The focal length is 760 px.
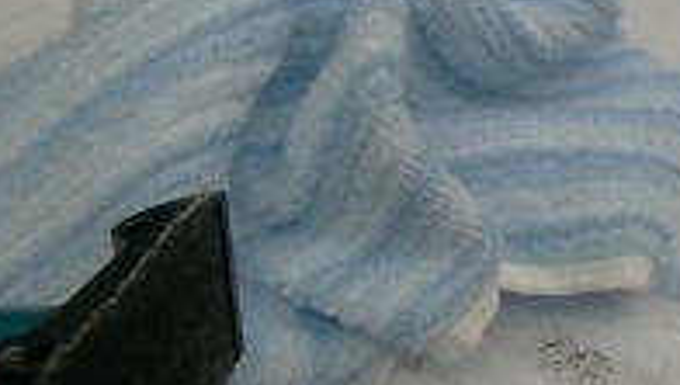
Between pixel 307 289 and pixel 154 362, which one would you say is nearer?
pixel 154 362

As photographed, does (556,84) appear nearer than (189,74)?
No

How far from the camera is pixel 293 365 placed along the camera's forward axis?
159 millimetres

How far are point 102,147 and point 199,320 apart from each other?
8.4 cm

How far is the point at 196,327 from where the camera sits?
0.280 ft

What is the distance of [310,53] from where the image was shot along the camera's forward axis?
6.71 inches

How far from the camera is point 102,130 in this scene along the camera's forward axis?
0.162 metres

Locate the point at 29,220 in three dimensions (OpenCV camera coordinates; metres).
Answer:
(-0.056, 0.005, 0.151)

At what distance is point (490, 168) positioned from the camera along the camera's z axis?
0.188 meters

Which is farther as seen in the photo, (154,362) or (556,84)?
(556,84)

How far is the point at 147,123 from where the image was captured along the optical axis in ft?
0.531

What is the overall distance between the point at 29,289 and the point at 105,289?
0.077 meters

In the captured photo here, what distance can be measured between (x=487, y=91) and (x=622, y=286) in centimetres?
6.1

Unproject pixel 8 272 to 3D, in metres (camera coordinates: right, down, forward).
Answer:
(-0.058, 0.014, 0.146)

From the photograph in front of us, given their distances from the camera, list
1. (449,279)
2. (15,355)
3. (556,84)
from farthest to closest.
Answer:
(556,84) → (449,279) → (15,355)

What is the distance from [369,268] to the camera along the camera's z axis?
0.160m

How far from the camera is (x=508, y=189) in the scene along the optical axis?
18.6cm

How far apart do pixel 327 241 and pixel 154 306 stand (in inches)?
3.44

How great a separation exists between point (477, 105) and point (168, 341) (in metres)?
0.134

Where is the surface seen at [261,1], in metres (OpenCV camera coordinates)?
(-0.016, -0.041, 0.167)

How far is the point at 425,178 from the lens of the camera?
6.07 inches

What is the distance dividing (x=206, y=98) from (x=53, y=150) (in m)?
0.031

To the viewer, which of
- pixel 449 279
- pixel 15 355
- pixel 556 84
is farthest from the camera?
pixel 556 84
